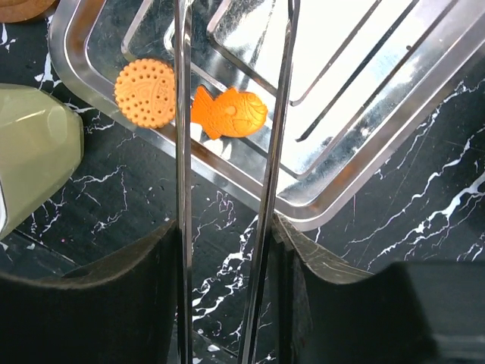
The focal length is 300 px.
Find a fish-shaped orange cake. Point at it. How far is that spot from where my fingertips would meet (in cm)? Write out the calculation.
Where the fingertips would meet: at (226, 218), depth ≈ 14.9 cm
Fish-shaped orange cake: at (236, 114), depth ≈ 21.7 cm
Forward = object depth − fingertip depth = 21.7 − 14.9 = 6.8 cm
Right of the fingertips ≈ 0.4 cm
Down from the fingertips ≈ -6.8 cm
Distance = √(forward² + right² + down²) = √(6.8² + 0.4² + (-6.8)²) = 9.6 cm
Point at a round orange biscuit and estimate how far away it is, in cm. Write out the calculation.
Position in the image: (145, 83)
Opposite edges: (144, 59), (144, 127)
Size in pixels = 127 − 59 = 68 px
Actual size ≈ 4.6 cm
Distance = focal length × actual size / size in pixels = 300 × 4.6 / 68 = 20.3 cm
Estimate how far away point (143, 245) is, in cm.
9.7
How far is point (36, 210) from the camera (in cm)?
26.4
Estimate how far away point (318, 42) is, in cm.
21.8
